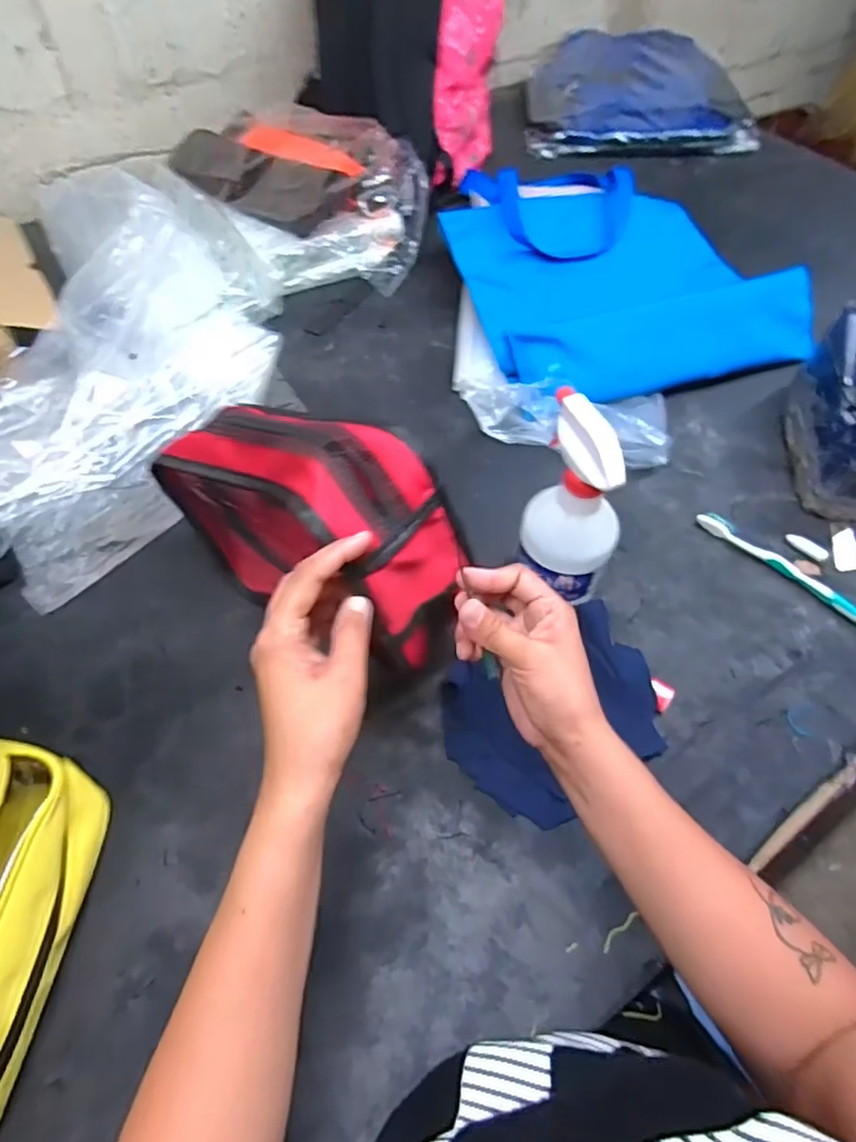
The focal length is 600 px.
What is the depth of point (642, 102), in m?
1.064
